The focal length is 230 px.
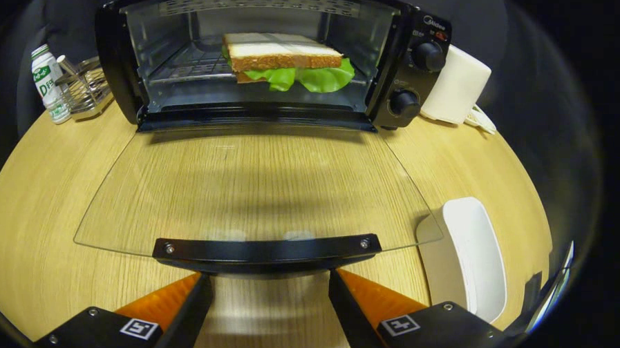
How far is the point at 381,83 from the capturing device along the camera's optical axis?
20.8 cm

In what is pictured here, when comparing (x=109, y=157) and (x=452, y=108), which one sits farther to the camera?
(x=452, y=108)

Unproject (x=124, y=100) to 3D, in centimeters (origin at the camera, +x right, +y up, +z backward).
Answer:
(-17.3, 8.7, -15.2)

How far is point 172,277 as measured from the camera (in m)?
0.121

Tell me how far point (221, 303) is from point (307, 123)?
19.7 cm

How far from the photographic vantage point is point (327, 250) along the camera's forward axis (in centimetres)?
12.1

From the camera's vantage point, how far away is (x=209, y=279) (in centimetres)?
12.3

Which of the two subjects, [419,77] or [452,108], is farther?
[452,108]

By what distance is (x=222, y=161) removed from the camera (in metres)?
0.198

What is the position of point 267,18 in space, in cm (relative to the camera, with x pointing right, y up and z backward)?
(-5.1, 29.0, -27.6)

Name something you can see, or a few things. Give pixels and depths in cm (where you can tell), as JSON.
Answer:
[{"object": "lowered toaster oven door", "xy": [247, 188], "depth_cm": 18.4}, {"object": "sandwich", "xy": [285, 61], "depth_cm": 16.8}, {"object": "door handle", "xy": [267, 249]}]

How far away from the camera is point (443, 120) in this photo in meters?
0.341

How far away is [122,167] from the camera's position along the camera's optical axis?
6.66 inches

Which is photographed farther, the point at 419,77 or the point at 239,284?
the point at 419,77

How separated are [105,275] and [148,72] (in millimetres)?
223

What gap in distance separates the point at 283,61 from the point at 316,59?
0.096ft

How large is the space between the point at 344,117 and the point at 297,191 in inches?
4.27

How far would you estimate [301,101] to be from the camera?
231 millimetres
